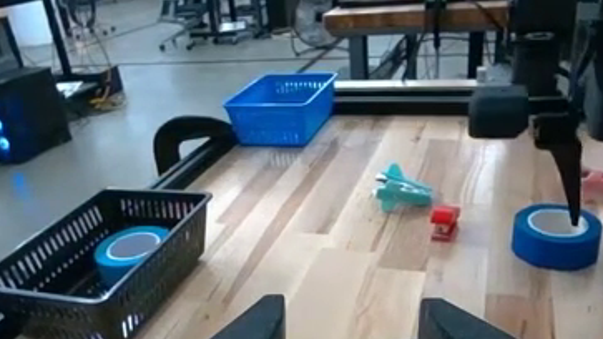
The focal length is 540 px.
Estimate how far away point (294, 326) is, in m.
0.372
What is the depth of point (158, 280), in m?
0.395
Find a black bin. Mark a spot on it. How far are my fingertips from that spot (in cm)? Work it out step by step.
Where the fingertips would meet: at (356, 331), depth ≈ 11.0 cm
Black bin: at (100, 313), depth ≈ 33.9 cm
Forward = object depth − fingertip depth = 33.9 − 11.0 = 22.9 cm
Right of the fingertips ≈ -14.0 cm
Down from the fingertips ≈ 2.9 cm
Straight-line distance = √(forward² + right² + down²) = √(22.9² + (-14.0)² + 2.9²) = 27.0 cm
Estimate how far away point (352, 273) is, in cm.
42.0
